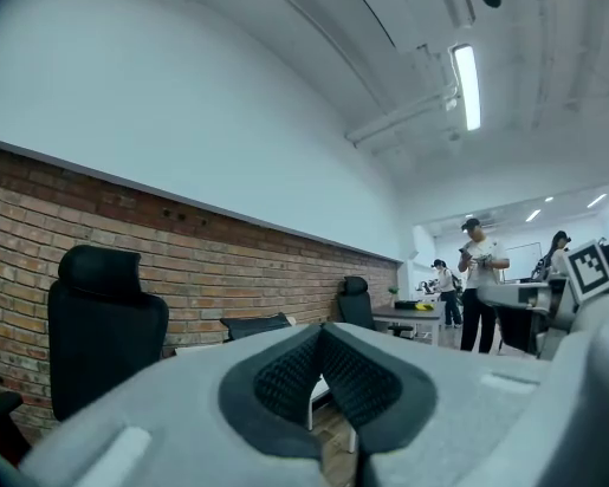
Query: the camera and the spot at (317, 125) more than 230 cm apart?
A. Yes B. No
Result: B
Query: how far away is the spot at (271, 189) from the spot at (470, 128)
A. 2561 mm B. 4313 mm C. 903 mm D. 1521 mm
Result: A
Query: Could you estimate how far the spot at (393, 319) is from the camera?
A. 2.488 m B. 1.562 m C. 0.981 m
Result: B
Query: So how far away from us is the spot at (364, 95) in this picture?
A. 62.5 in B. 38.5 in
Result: A
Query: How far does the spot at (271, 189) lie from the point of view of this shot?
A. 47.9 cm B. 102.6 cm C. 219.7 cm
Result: B
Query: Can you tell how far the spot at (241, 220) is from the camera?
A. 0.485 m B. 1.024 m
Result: B
